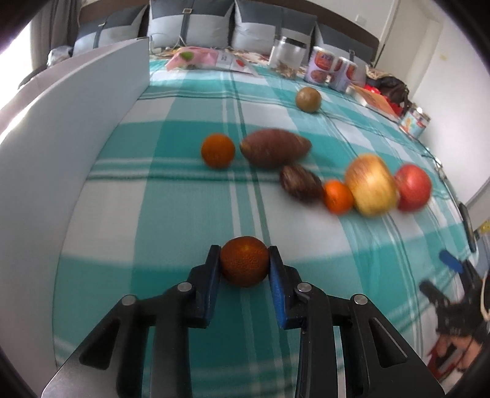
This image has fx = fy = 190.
Is it the sweet potato or the greenish round fruit at (308, 99) that's farther from the camera? -> the greenish round fruit
distance camera the yellow apple
(in meters) -> 0.145 m
Compared to 0.09 m, is the dark wrinkled fruit at (300, 182) wider? -> no
Now find how far the checked bedspread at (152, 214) is from the yellow apple at (371, 184). (in meters) -> 0.192 m
